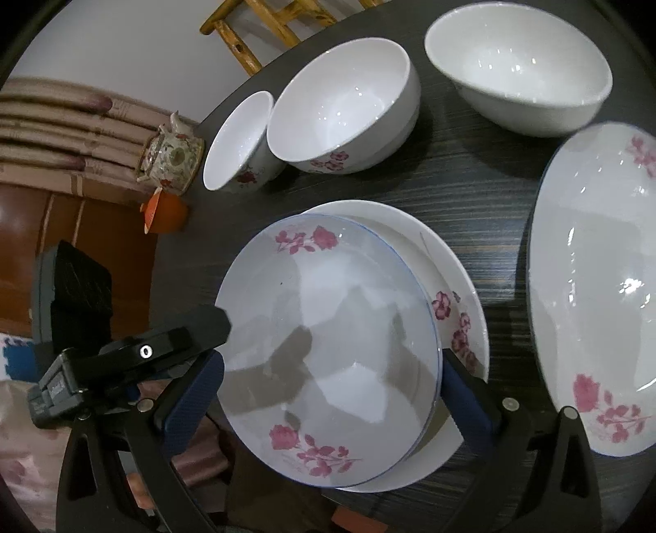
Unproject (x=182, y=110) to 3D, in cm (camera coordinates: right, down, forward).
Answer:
(-58.8, -68.7, 73.9)

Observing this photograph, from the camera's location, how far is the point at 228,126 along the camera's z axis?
0.23m

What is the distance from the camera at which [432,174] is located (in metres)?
0.14

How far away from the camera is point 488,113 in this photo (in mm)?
90

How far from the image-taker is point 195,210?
385 mm

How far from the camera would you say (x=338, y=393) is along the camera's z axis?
140 millimetres

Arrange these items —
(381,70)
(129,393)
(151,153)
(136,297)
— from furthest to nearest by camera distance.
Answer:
(136,297) → (151,153) → (381,70) → (129,393)

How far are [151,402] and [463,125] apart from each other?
222 mm

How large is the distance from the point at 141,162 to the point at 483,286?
65.1 centimetres

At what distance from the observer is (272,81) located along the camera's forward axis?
12.11 inches

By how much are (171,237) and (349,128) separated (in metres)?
0.45

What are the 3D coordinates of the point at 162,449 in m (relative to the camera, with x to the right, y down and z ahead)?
(-0.046, 0.048, 0.048)

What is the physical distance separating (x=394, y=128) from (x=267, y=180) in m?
0.14

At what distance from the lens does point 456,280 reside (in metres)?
0.10

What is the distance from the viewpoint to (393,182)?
16.3 cm

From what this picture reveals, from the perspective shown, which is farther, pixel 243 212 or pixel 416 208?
pixel 243 212

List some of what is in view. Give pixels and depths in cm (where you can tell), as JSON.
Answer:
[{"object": "smaller flowered plate", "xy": [328, 320]}, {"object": "floral teapot", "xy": [172, 156], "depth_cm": 38.3}, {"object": "wooden chair", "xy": [274, 24]}]

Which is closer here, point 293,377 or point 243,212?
point 293,377
